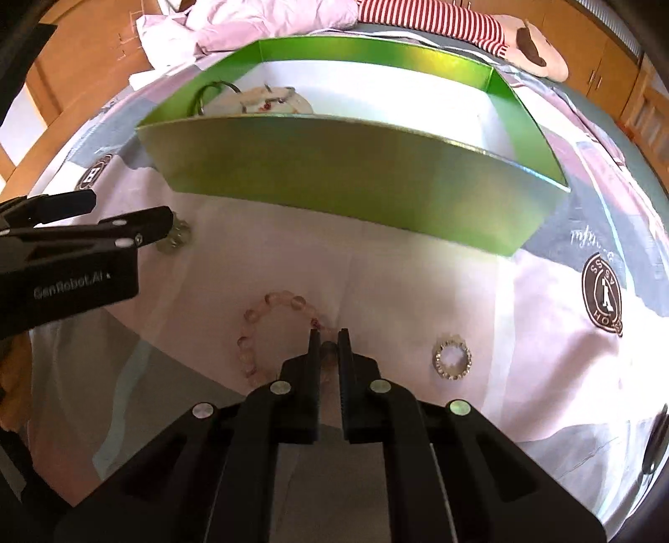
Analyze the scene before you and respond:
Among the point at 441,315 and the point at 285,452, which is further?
the point at 441,315

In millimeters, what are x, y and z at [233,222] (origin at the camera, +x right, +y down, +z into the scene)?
(-65, -34, 163)

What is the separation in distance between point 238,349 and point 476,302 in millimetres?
137

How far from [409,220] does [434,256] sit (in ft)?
0.086

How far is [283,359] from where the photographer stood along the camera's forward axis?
12.4cm

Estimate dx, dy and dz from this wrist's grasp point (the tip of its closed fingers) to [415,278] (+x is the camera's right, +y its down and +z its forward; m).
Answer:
(0.047, -0.033, 0.013)

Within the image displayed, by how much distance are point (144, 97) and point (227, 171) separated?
1.199 feet

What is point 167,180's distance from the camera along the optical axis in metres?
0.168

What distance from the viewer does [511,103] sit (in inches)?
5.46

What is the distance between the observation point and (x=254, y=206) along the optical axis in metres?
0.168

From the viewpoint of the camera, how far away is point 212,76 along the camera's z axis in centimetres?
17.0

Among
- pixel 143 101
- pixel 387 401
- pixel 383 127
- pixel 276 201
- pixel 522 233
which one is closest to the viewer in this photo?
pixel 387 401

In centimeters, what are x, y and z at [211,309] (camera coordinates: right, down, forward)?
(-6.9, 2.1, 13.7)

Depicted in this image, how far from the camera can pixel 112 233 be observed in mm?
71

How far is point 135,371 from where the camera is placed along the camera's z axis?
0.118 metres

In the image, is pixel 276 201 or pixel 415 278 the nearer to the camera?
pixel 415 278

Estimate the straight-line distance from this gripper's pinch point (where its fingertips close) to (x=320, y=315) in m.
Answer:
0.016

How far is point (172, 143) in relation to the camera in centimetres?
12.9

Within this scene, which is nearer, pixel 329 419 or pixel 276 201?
pixel 329 419

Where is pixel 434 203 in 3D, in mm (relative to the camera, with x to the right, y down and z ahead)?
(56, -37, 128)

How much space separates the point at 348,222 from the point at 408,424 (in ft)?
0.407

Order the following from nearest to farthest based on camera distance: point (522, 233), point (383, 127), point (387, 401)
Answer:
1. point (387, 401)
2. point (383, 127)
3. point (522, 233)

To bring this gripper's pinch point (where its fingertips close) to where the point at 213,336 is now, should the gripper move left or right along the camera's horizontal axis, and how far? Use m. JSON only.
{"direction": "left", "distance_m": 0.066}

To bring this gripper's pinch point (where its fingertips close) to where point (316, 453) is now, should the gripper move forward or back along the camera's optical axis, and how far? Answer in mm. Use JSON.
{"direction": "back", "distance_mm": 27}

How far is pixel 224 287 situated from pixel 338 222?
8.0 centimetres

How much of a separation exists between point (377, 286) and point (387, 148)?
0.073 metres

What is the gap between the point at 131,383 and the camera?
0.375 ft
